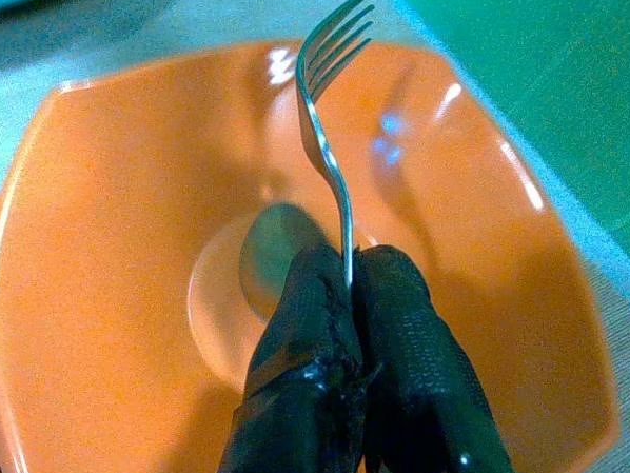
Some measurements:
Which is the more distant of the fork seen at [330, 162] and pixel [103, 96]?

pixel [103, 96]

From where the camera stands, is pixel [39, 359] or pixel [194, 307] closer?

pixel [39, 359]

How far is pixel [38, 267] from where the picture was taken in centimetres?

13.1 centimeters

